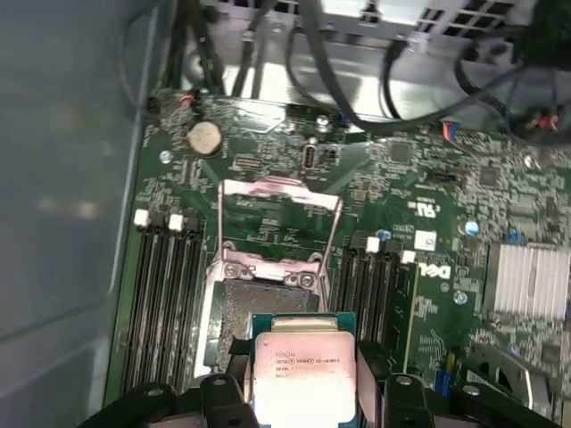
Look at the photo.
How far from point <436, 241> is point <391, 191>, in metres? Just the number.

0.043

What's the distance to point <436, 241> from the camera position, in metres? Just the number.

0.223

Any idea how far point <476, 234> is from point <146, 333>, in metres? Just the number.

0.215

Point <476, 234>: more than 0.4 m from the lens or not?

No

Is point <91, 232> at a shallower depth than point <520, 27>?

Yes

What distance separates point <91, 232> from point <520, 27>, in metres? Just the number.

0.274

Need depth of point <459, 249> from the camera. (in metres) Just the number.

0.222

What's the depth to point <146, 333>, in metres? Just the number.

0.217

